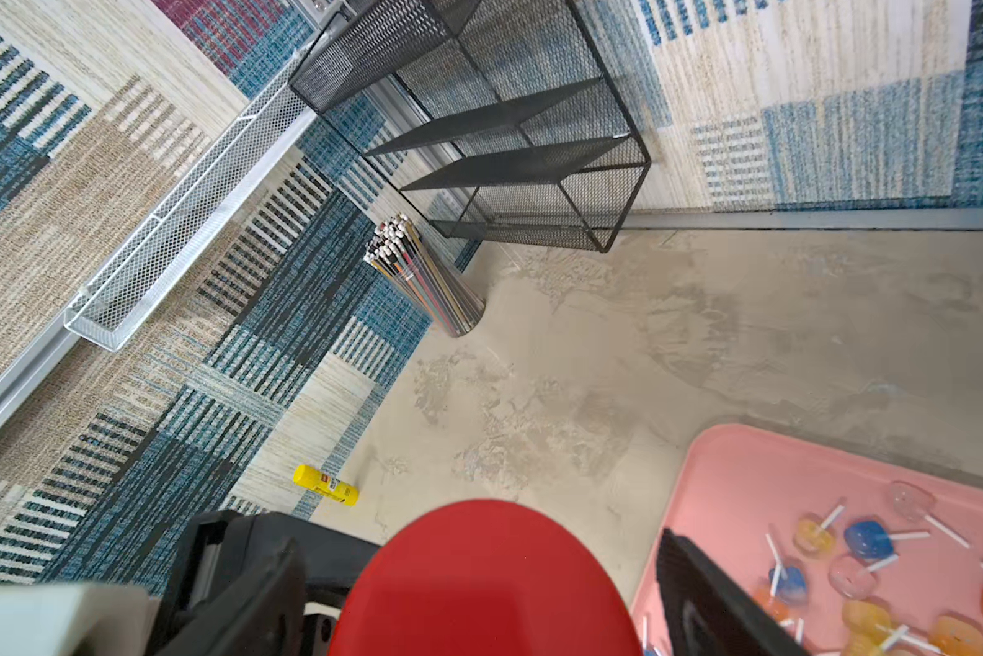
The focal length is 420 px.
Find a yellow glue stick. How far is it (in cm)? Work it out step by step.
Pixel: (324, 484)
Edge pixels: (295, 471), (358, 500)
Size in the image = √((358 − 295)² + (500 − 471)²) = 69 px
Actual size ≈ 9.8 cm
Distance = focal length × actual size ÷ size in the image = 420 × 9.8 ÷ 69 = 59.7 cm
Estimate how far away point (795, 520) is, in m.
0.304
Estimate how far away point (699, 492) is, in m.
0.351
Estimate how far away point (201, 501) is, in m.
0.642
